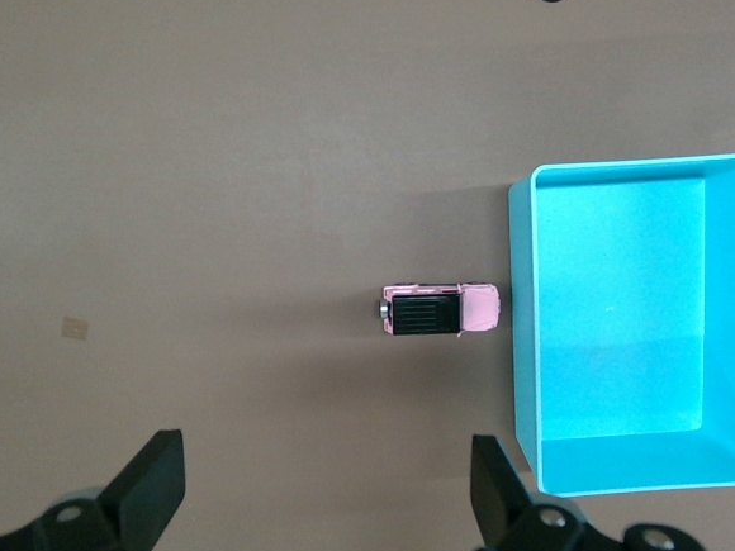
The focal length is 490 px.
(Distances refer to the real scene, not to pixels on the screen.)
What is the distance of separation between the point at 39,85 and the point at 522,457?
2.266 feet

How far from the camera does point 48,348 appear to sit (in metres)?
0.56

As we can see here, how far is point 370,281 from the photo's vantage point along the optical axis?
555 millimetres

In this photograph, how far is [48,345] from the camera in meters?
0.56

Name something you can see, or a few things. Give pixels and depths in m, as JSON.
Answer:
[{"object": "jeep", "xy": [439, 310], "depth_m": 0.501}, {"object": "bin", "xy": [521, 329], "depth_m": 0.512}]

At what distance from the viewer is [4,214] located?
21.37 inches

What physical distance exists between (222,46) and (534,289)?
413 mm

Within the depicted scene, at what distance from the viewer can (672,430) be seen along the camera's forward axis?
571mm

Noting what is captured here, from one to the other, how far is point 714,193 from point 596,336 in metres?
0.20

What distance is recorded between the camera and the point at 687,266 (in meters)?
0.55

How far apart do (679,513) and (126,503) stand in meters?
0.68

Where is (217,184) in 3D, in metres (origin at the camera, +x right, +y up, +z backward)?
(-0.167, 0.102, -0.542)

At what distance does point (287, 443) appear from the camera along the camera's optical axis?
573 mm

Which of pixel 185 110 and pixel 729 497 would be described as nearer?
pixel 185 110

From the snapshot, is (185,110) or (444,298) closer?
(444,298)

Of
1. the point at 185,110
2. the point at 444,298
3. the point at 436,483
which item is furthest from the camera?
the point at 436,483

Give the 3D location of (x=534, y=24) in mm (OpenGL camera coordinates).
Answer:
(182, 274, -528)

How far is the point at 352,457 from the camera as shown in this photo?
0.58 meters
